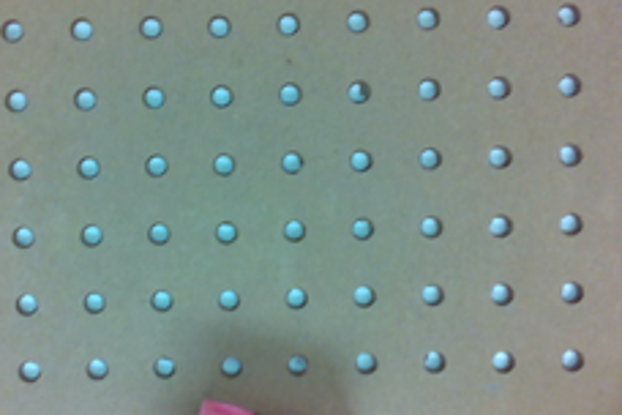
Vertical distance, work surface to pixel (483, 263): 0.0 inches.
